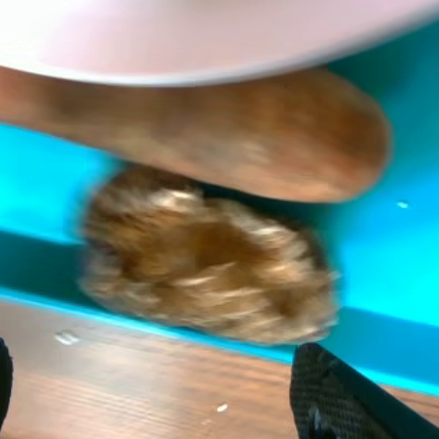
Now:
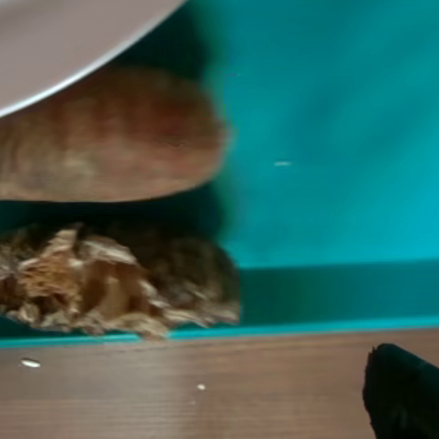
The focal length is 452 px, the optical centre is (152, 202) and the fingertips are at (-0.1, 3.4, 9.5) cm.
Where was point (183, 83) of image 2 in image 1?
[369, 100]
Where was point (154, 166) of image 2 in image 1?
[325, 170]
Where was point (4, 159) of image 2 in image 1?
[185, 125]
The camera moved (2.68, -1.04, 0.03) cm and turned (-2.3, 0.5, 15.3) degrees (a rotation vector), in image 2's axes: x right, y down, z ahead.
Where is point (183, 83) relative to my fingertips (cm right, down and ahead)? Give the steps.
In image 1: (369, 100)
Lens distortion: small
Corrected for the turn = (369, 100) rotated by (2.3, -0.5, -15.3) degrees = (330, 28)
Disparity in x = 330 - 183 = 147 px
Pixels from centre = 330 - 152 = 178 px
Depth = (focal length * move right - pixels from centre * move ahead) / disparity = (452 * 2.68 - 178 * 0.03) / 147 = (1211.36 - 5.34) / 147 = 1206.02 / 147 = 8.2 cm
Right of the camera = (x - centre x) * depth / focal length = (183 - 152) * 8.2 / 452 = 0.6 cm
Down from the camera = (y - centre y) * depth / focal length = (83 - 202) * 8.2 / 452 = -2.2 cm
Offset = (right, down, depth) - fingertips = (0.6, -2.2, 8.2) - (-0.1, 3.4, 9.5) = (0.7, -5.6, -1.3) cm
Between the fingers? no
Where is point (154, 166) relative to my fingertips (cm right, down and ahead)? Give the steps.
In image 1: (325, 170)
Lens distortion: small
Corrected for the turn = (325, 170) rotated by (2.3, -0.5, -15.3) degrees = (304, 108)
Disparity in x = 304 - 154 = 150 px
Pixels from centre = 304 - 152 = 152 px
Depth = (focal length * move right - pixels from centre * move ahead) / disparity = (452 * 2.68 - 152 * 0.03) / 150 = (1211.36 - 4.56) / 150 = 1206.8 / 150 = 8.0 cm
Right of the camera = (x - centre x) * depth / focal length = (154 - 152) * 8.0 / 452 = 0.0 cm
Down from the camera = (y - centre y) * depth / focal length = (166 - 202) * 8.0 / 452 = -0.6 cm
Offset = (right, down, depth) - fingertips = (0.0, -0.6, 8.0) - (-0.1, 3.4, 9.5) = (0.1, -4.0, -1.5) cm
Between the fingers? no
